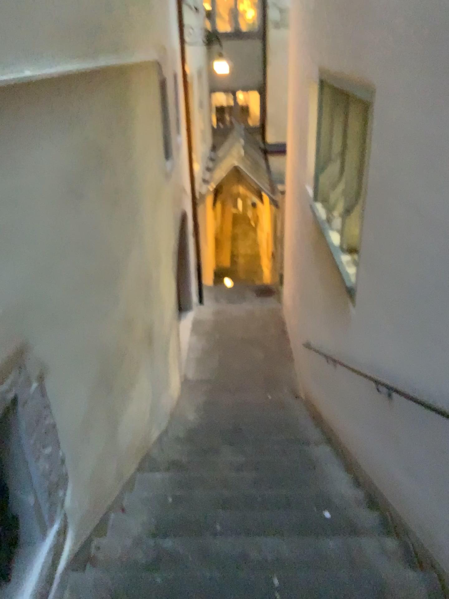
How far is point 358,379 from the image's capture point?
3455mm

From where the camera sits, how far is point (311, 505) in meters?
3.07

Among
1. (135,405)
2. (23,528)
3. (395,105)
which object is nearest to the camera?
(23,528)

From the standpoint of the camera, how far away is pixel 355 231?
410cm

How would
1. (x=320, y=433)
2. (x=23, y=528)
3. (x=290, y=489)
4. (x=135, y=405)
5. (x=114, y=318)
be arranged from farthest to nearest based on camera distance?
(x=320, y=433) > (x=135, y=405) > (x=290, y=489) > (x=114, y=318) > (x=23, y=528)

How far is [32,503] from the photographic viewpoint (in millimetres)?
1993

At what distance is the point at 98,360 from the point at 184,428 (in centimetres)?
241

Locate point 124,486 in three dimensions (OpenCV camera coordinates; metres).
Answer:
(-0.68, 1.32, 3.40)

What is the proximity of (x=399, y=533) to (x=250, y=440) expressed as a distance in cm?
198

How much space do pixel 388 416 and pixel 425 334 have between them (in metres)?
0.76

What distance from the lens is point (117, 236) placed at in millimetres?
3139

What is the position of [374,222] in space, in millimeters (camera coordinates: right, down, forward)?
(904, -424, 3004)

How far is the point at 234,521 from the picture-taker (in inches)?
111

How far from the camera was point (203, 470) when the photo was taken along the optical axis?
3.76 metres

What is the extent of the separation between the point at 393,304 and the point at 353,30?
75.5 inches

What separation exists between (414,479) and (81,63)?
260cm

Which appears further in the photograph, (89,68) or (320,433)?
(320,433)

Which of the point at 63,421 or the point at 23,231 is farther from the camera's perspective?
the point at 63,421

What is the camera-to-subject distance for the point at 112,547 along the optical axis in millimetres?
2523

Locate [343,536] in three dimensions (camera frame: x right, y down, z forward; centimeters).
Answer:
(64, 129, 266)

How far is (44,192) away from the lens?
2004mm

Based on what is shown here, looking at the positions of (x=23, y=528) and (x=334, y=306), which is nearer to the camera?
(x=23, y=528)

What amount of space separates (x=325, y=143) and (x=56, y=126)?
2.94 m
